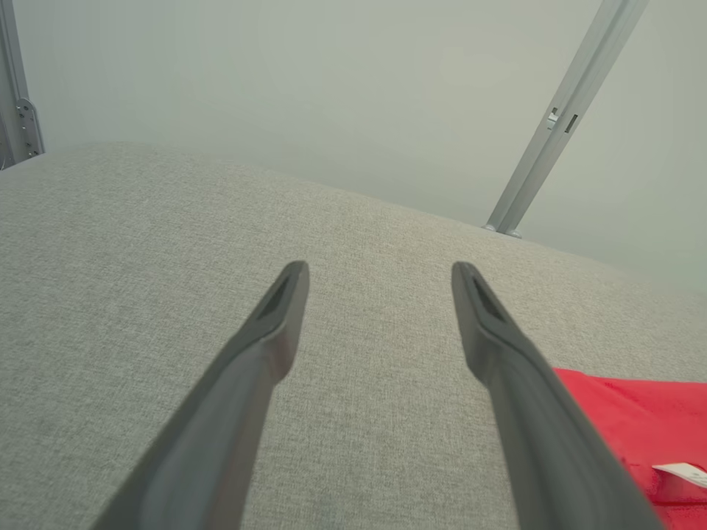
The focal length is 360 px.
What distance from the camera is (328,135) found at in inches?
26.94

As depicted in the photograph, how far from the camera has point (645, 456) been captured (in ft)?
0.721

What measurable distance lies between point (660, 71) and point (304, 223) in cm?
69.1

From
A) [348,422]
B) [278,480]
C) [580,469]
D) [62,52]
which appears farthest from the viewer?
[62,52]

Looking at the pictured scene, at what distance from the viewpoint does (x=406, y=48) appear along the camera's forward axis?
0.587 meters

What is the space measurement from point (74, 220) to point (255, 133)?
475 mm

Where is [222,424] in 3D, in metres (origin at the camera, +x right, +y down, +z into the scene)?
(-0.023, 0.028, 0.063)

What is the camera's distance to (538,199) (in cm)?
73.3

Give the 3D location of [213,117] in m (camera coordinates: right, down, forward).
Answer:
(-0.266, -0.283, 0.682)

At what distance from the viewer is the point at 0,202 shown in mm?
281

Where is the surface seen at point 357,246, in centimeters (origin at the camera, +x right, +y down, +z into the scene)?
(0.4, -1.7, 33.0)

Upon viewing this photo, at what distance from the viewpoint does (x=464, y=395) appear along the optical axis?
230mm

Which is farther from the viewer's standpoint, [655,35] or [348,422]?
[655,35]

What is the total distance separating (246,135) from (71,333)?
57.8cm

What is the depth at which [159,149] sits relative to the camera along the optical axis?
41.4 cm

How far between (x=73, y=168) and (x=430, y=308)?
35.8cm

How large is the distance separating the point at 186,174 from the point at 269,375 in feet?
1.150

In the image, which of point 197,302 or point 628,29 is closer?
point 197,302

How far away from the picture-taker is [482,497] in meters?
0.186

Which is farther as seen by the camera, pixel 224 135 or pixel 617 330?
pixel 224 135

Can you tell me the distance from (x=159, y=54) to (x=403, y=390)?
710 millimetres

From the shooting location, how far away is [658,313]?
0.380 m

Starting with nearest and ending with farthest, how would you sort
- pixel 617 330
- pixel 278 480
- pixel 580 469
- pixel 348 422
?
pixel 580 469
pixel 278 480
pixel 348 422
pixel 617 330
